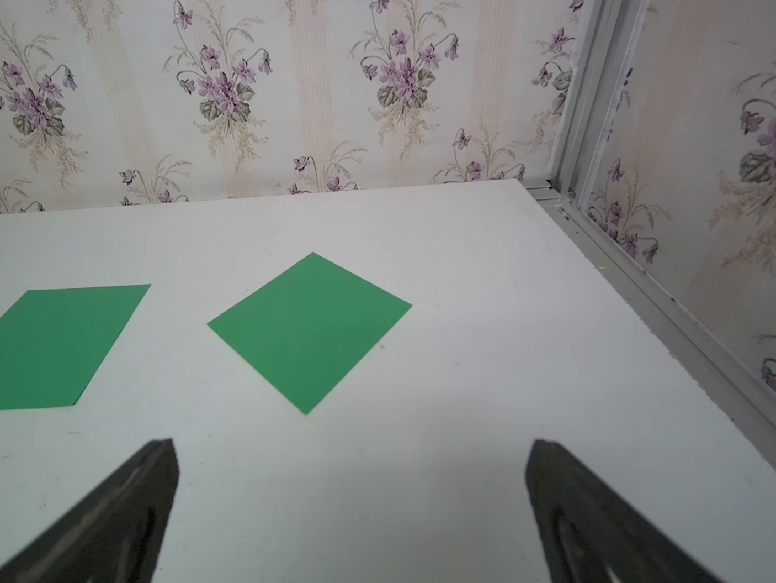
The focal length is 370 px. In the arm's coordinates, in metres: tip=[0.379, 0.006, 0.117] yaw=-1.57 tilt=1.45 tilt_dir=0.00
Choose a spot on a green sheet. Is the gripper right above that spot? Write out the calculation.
Green sheet: at (30, 365)
Going straight down, the gripper lands: below the picture
Gap right in the picture ~ -0.249 m
Gap up in the picture ~ 0.138 m
Picture right, in the arm's axes = (cos(yaw), sin(yaw)) = (cos(-1.57), sin(-1.57)) = (0.001, -1.000)
Picture up, in the arm's axes = (-sin(yaw), cos(yaw)) = (1.000, 0.001)
Move = gap right * picture right + gap up * picture up = -0.249 * (0.001, -1.000) + 0.138 * (1.000, 0.001) = (0.138, 0.249) m
Target = tip + move = (0.379, 0.006) + (0.138, 0.249) = (0.517, 0.255) m
Distance to move = sqrt(0.138**2 + 0.249**2) = 0.285 m
Lined up (within 0.02 m)? 0.285 >= 0.02, so no
